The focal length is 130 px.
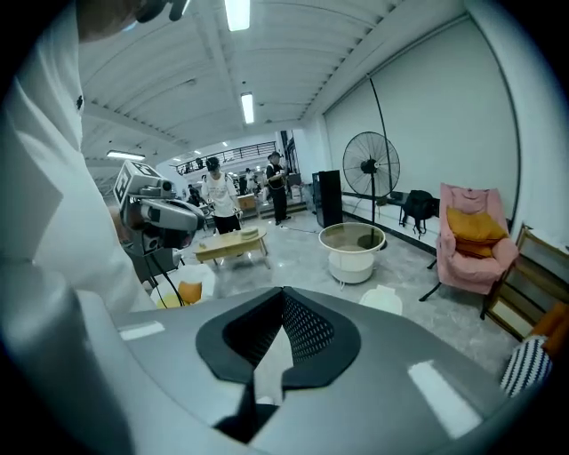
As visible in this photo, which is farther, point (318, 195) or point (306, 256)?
point (318, 195)

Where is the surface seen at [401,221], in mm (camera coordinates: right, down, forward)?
(1643, -7, 1530)

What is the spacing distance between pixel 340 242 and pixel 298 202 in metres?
3.09

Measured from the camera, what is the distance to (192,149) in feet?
11.62

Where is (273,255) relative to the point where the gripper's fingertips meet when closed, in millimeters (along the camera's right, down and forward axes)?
(-159, 451, 1879)

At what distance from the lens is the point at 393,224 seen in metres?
1.69

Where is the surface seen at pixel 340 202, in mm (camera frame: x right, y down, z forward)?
(1042, -370, 2343)

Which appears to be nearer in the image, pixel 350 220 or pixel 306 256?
pixel 306 256

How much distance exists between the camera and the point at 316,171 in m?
3.83

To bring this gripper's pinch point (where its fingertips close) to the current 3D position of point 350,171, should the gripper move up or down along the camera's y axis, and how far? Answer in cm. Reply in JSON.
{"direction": "up", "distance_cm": 70.8}

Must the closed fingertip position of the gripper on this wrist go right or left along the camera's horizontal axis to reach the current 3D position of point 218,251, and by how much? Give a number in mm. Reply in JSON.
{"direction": "left", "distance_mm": 773}

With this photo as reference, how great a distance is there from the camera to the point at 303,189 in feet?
13.77

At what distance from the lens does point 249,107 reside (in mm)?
2055

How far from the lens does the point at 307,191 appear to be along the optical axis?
3.85 meters

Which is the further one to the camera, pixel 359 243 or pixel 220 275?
pixel 220 275

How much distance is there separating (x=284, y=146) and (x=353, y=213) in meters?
3.98

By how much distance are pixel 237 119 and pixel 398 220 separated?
420.6 cm

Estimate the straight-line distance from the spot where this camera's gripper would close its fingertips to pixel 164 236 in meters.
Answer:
0.21

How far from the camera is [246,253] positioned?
7.134 feet

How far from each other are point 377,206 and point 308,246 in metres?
1.39

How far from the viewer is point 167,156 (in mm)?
3423

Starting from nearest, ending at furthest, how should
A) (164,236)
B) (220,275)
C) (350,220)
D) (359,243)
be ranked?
1. (164,236)
2. (359,243)
3. (220,275)
4. (350,220)

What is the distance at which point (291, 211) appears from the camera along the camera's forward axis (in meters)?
4.17

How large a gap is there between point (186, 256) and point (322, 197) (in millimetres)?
2870

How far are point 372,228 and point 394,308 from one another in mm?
918

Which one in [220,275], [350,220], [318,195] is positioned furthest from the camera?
[350,220]

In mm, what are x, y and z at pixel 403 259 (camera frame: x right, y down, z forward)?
(1399, 435, 1243)
